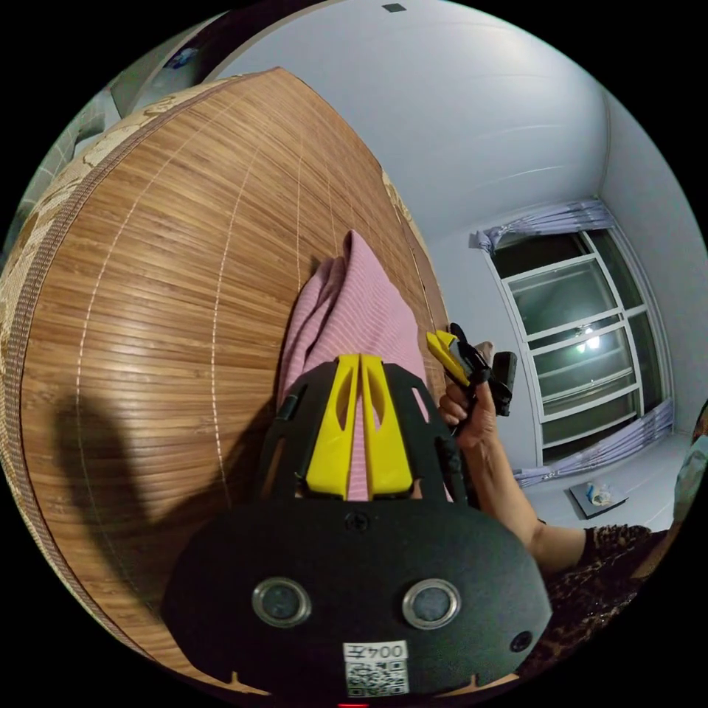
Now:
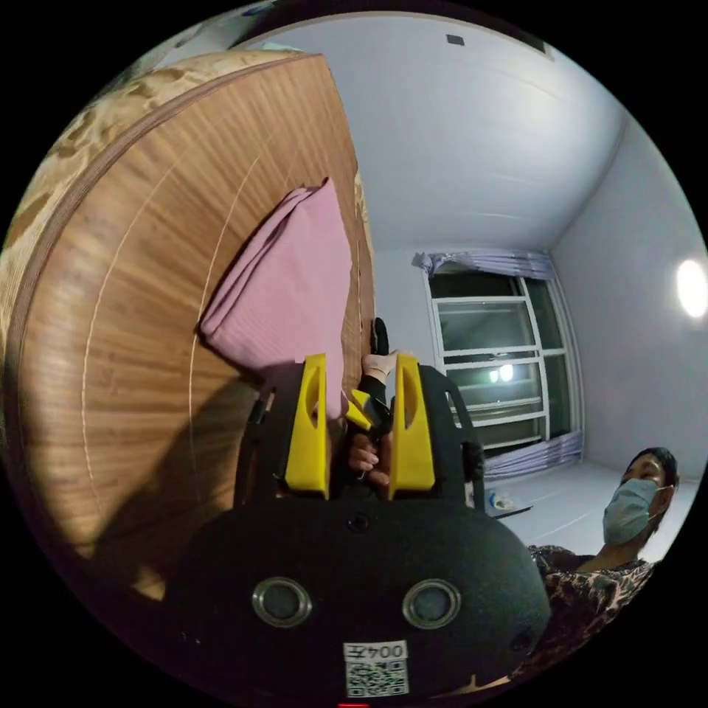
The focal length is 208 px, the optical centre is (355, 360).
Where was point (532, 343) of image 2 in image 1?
[614, 305]
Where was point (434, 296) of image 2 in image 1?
[502, 275]
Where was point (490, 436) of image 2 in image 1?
[588, 421]
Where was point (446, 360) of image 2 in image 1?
[532, 345]
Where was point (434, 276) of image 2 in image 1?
[496, 253]
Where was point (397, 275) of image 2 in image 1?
[458, 263]
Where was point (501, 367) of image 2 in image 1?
[587, 341]
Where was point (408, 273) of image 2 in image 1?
[469, 258]
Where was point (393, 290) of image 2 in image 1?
[458, 281]
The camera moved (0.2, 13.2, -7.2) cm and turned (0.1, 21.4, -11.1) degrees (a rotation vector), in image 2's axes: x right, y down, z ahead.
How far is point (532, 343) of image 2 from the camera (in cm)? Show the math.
Same point in image 1: (614, 305)
Lens distortion: too large to triangulate
Estimated depth ≈ 219.3 cm
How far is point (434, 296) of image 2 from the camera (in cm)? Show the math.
Same point in image 1: (502, 275)
Lens distortion: too large to triangulate
Estimated depth ≈ 259.4 cm
